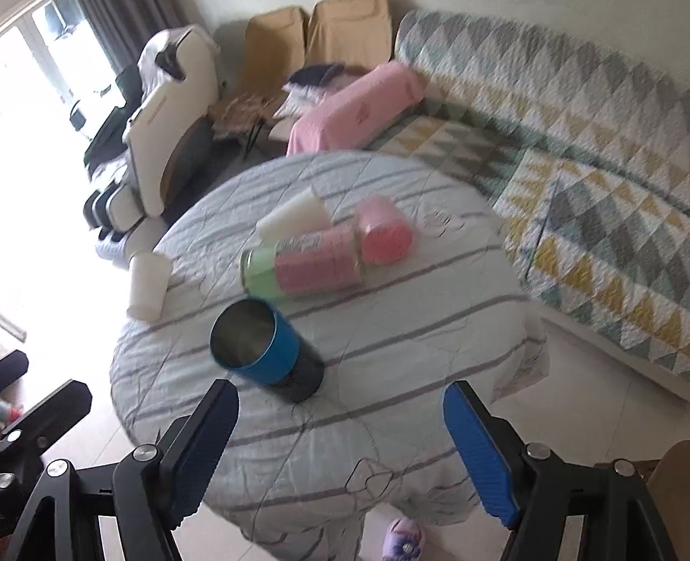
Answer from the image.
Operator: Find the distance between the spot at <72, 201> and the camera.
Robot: 203.5 centimetres
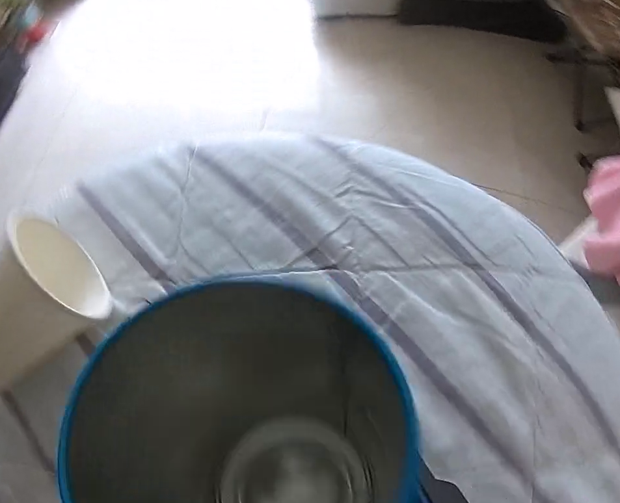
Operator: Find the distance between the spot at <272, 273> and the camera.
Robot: 22.6 centimetres
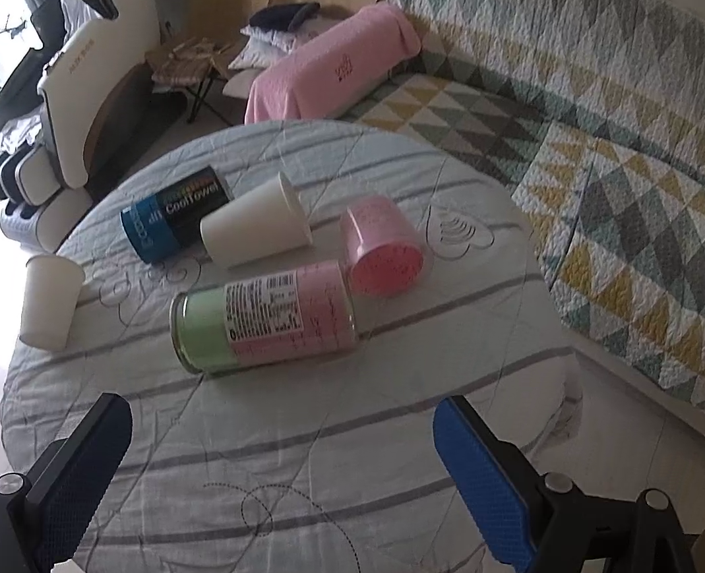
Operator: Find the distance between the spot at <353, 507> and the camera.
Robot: 24.8 centimetres
